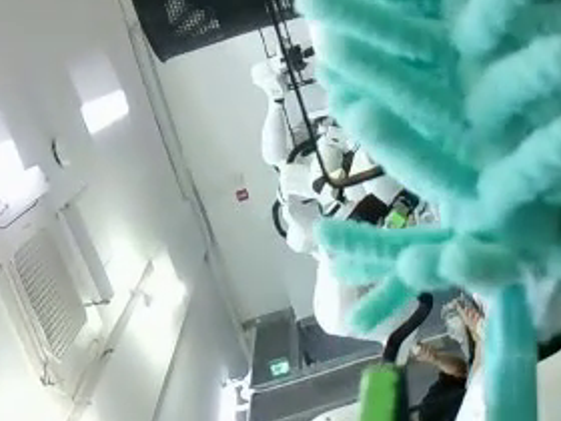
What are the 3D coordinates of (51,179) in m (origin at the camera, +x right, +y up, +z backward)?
(-1.118, 0.145, -3.424)

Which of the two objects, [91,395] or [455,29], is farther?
[91,395]

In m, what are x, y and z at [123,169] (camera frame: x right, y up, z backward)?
(-0.998, 0.254, -4.529)

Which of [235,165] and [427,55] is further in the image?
[235,165]

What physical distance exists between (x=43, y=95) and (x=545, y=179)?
3747mm

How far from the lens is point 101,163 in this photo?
418.0 centimetres

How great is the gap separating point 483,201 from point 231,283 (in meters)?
6.350

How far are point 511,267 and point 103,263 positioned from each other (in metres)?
3.699

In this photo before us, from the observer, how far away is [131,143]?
483.8 cm

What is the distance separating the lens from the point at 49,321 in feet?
9.718

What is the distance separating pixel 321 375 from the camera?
5.457 meters

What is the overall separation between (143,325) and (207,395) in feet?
3.083

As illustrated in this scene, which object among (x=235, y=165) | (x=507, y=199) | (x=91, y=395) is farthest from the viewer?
(x=235, y=165)

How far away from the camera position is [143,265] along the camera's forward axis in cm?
434.2

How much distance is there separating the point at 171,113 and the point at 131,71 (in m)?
0.716

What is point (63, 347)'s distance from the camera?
2996 millimetres

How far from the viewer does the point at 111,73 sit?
4.773 meters

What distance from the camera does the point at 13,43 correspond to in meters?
3.354

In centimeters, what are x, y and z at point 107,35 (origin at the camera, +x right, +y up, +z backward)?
(-122.8, 120.1, -489.3)

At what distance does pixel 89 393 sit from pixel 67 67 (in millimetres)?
1892

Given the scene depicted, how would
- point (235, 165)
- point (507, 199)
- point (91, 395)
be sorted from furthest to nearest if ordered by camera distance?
1. point (235, 165)
2. point (91, 395)
3. point (507, 199)

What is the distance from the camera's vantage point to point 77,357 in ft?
10.215
